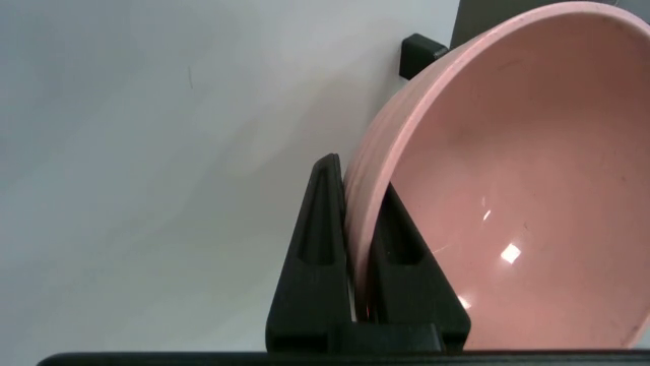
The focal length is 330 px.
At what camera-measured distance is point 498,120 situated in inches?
5.86

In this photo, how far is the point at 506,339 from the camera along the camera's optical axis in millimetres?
166

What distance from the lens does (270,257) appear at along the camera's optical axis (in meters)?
0.21

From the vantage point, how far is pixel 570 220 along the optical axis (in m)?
0.17

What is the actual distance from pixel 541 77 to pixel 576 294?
0.11 metres

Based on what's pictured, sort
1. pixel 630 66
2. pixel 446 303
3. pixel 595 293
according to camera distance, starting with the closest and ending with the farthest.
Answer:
pixel 446 303 → pixel 630 66 → pixel 595 293

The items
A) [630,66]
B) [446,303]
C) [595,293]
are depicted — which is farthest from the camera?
[595,293]

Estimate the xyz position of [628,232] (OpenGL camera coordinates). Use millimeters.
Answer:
(145, -20, -159)

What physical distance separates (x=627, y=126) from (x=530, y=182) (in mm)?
44

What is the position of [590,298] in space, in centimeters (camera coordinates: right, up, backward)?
(13.1, -5.4, -16.4)

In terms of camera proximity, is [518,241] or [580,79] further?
[518,241]

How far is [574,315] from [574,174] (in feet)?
0.23

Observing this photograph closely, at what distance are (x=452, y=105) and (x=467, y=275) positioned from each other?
0.297ft

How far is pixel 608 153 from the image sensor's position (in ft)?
0.50

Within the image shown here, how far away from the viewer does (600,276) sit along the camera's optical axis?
16.4cm

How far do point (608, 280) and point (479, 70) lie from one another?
0.12m

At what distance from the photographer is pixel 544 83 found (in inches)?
5.33

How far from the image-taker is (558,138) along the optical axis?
156 mm

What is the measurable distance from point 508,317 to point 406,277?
129 millimetres

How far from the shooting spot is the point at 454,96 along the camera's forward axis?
0.439 ft

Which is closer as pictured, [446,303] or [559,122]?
[446,303]

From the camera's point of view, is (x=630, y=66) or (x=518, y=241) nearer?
(x=630, y=66)

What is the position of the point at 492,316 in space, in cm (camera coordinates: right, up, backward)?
(8.5, -6.5, -17.0)
